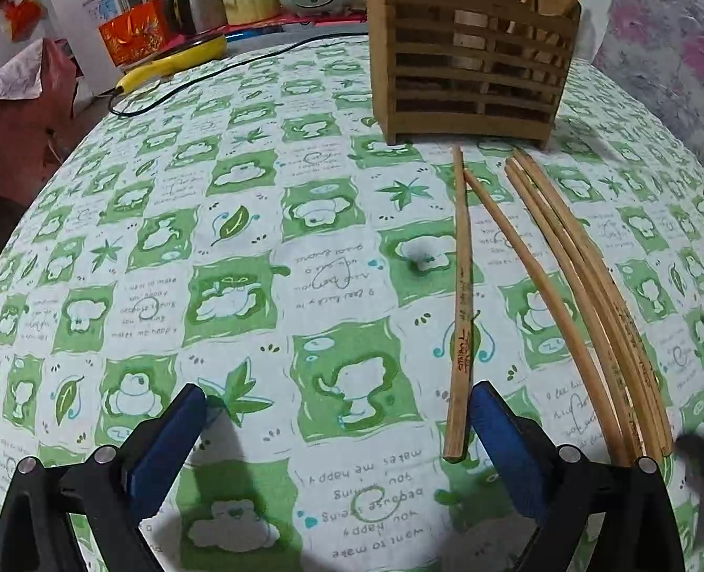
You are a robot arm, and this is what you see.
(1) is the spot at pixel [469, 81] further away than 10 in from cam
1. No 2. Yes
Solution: 1. No
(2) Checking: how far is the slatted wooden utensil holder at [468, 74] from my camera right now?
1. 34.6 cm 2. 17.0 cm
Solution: 2. 17.0 cm
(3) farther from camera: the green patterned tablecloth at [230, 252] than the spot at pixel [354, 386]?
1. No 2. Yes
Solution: 2. Yes
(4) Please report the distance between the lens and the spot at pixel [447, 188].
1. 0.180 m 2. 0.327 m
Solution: 1. 0.180 m
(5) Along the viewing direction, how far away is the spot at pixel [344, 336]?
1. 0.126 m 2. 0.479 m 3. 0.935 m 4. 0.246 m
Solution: 1. 0.126 m
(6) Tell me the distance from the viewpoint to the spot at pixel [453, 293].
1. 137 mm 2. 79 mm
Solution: 1. 137 mm
